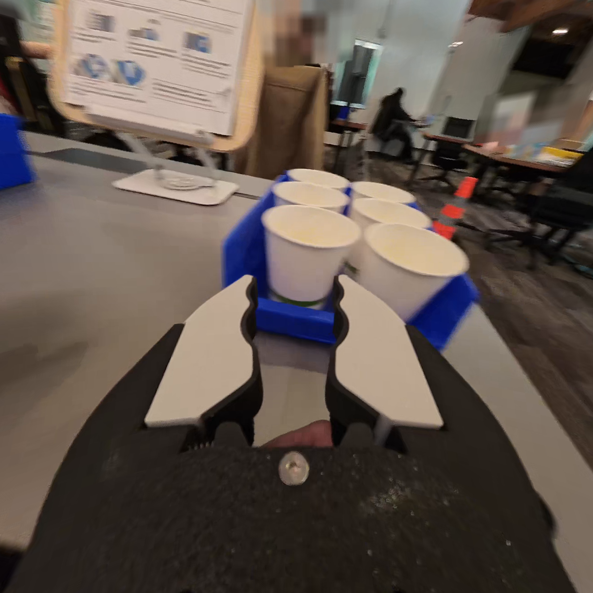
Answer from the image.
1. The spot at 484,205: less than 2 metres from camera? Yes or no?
No.
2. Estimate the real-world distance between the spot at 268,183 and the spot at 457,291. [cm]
60.0 centimetres.
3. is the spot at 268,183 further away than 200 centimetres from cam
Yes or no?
No.
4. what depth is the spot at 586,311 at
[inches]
72.5 inches.
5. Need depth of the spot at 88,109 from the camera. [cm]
40.5 centimetres.
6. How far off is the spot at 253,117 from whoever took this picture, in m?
0.425 metres.
